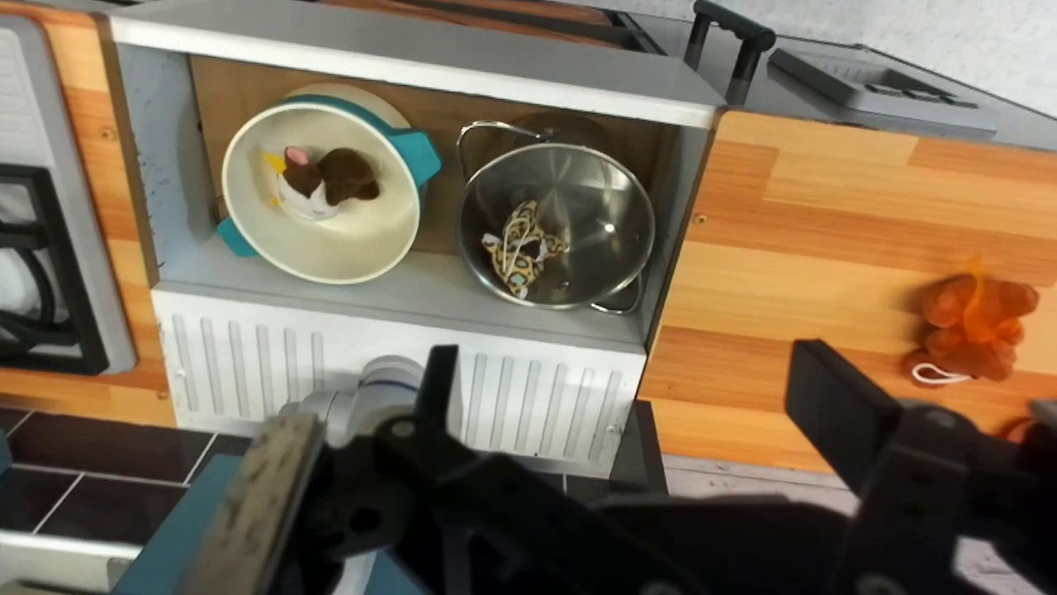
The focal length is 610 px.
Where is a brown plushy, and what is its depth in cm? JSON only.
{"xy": [343, 175], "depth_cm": 39.1}
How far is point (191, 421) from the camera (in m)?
0.43
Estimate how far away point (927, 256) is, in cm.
33.2
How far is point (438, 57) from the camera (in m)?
0.33
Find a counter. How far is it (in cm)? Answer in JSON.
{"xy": [809, 223], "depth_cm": 32.6}
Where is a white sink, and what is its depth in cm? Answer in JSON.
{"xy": [413, 71], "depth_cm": 31.3}
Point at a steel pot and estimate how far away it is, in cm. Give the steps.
Location: (603, 215)
Opposite edges: (460, 213), (654, 239)
Size in the image = √((654 − 460)² + (239 − 213)²) = 196 px
Physical size ≈ 12.3 cm
Distance = focal length × physical size / size in the image = 610 × 12.3 / 196 = 38.3 cm
